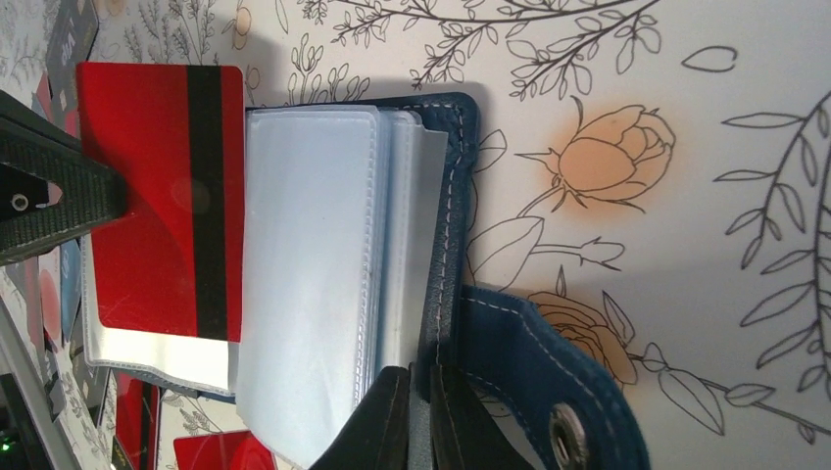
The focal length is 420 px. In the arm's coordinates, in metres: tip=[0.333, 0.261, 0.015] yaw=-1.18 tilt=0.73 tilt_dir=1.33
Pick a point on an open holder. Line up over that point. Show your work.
Open holder: pixel (459, 147)
Spot straight below the gripper: (425, 388)
Error right in the picture: about 0.008 m
Error up in the picture: about 0.054 m
Picture right, in the arm's axes = (cos(yaw), sin(yaw)) = (cos(-1.18), sin(-1.18)) = (0.381, -0.925)
Picture up, in the arm's axes = (-sin(yaw), cos(yaw)) = (0.925, 0.381)
Move = error right * picture right + error up * picture up = 0.008 * (0.381, -0.925) + 0.054 * (0.925, 0.381) = (0.053, 0.013) m
New position = tip + move = (0.333, 0.261) + (0.053, 0.013) = (0.386, 0.274) m
Length of the move = sqrt(0.053^2 + 0.013^2) = 0.055 m
Lined up already (within 0.02 m)? 0.055 >= 0.02, so no
